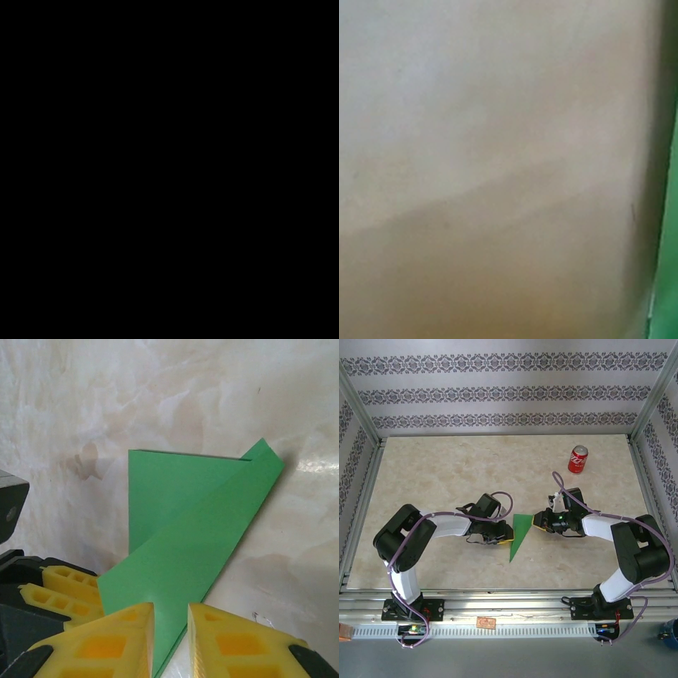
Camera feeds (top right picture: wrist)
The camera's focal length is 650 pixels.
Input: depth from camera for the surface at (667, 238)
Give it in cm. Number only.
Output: 9.0
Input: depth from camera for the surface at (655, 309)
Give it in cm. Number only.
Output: 9.5
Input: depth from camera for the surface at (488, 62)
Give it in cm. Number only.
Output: 6.8
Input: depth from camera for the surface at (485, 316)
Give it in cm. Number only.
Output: 8.0
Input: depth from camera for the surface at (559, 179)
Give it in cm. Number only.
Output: 7.8
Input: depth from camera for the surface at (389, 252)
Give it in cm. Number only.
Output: 7.0
